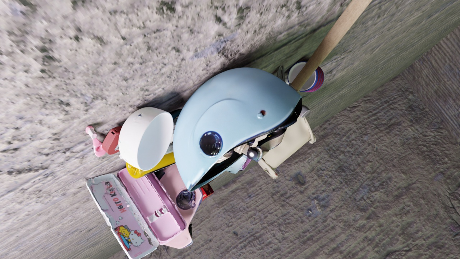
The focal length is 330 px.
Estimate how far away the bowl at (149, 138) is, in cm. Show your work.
Edge pixels: (145, 107), (145, 170)
Physical span across the view ≈ 10.6 cm
Apparent span = 170 − 107 = 63 px
Depth = focal length × physical span ÷ apparent span = 330 × 10.6 ÷ 63 = 55.5 cm
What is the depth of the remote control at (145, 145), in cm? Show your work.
Edge pixels: (118, 142), (171, 142)
Physical span across the view ≈ 11.4 cm
Apparent span = 171 − 118 = 53 px
Depth = focal length × physical span ÷ apparent span = 330 × 11.4 ÷ 53 = 71.0 cm
